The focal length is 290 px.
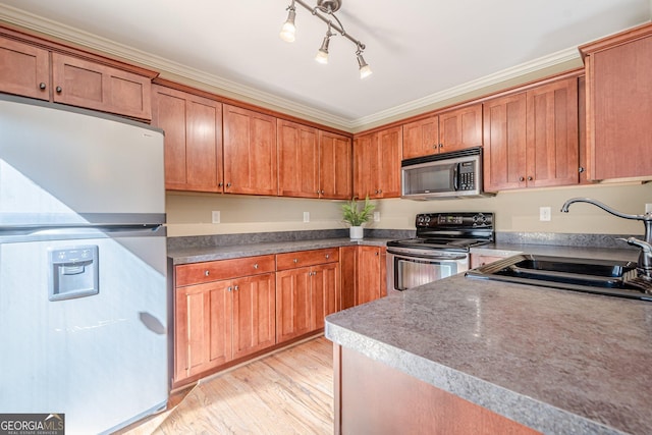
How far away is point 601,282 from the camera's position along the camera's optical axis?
1.08 m

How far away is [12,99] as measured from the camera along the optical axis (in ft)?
4.44

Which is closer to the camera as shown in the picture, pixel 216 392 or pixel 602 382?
pixel 602 382

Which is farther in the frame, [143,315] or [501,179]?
[501,179]

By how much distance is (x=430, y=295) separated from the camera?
3.07ft

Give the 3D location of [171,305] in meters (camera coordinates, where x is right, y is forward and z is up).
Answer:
(-1.05, 1.98, -0.60)

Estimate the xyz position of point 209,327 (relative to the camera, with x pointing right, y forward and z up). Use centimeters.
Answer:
(-85, 212, -80)

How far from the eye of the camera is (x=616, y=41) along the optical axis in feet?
5.46

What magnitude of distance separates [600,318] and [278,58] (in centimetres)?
247

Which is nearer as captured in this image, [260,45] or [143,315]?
[143,315]

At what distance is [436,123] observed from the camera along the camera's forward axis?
2883 millimetres

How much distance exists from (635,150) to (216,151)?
2.78 m

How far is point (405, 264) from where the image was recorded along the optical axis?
271 cm

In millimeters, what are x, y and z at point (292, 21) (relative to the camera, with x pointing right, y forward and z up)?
(-170, 1496, 1005)

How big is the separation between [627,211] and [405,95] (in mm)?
2085

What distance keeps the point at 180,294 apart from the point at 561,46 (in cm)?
336

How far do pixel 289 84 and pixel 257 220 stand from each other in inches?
54.3

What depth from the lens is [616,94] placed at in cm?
168

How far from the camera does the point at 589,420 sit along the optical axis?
0.37 meters

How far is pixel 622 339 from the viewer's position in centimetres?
59

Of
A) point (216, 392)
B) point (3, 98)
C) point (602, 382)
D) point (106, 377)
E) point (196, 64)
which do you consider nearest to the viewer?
point (602, 382)

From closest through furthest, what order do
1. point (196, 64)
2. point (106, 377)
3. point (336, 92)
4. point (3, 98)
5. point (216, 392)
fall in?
1. point (3, 98)
2. point (106, 377)
3. point (216, 392)
4. point (196, 64)
5. point (336, 92)

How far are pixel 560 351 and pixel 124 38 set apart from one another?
9.41ft
